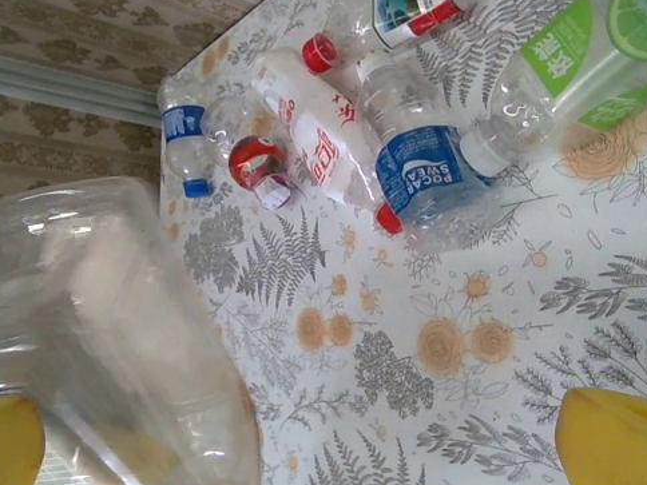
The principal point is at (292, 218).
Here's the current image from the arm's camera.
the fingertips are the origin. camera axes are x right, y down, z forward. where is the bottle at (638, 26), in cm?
16.2, -12.7, 15.0
